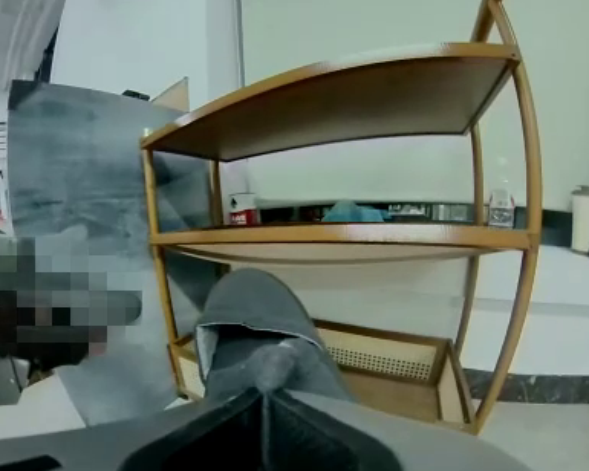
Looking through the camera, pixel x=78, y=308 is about 13.3 centimetres away.
